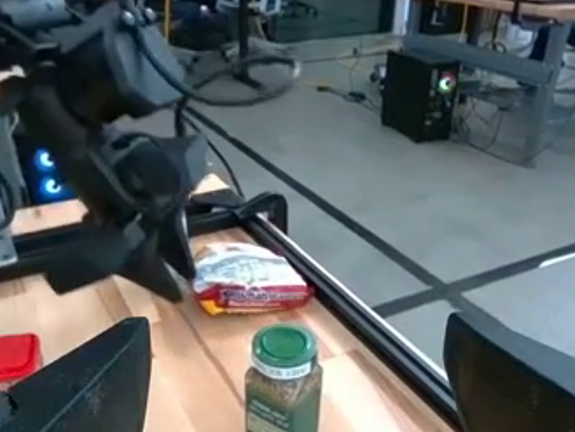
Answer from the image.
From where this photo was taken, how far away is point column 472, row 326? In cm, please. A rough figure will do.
Looks like 11 cm.

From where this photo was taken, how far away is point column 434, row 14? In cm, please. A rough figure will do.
Looks like 374 cm.

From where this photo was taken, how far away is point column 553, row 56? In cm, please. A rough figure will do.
Looks like 306 cm.

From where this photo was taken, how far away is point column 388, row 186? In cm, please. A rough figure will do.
Looks like 306 cm.

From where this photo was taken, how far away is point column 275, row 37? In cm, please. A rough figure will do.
Looks like 567 cm.

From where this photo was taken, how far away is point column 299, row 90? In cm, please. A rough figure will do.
Looks like 479 cm.

